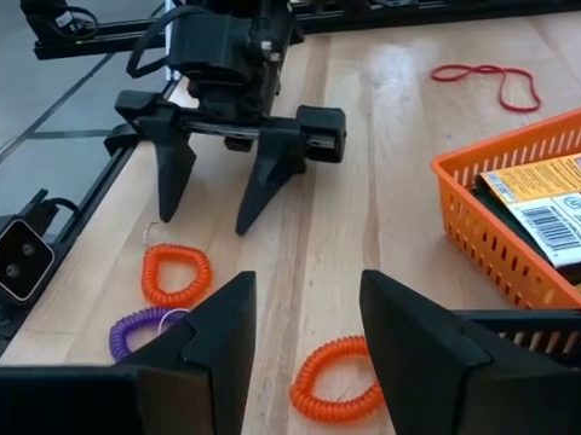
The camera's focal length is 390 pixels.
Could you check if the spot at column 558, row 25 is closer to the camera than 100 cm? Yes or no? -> Yes
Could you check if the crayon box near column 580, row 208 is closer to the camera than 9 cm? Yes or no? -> No
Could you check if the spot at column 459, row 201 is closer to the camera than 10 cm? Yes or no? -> No
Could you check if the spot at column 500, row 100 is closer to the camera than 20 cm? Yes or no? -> No
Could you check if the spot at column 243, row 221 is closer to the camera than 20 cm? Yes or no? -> No
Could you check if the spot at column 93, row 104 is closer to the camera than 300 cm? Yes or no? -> Yes
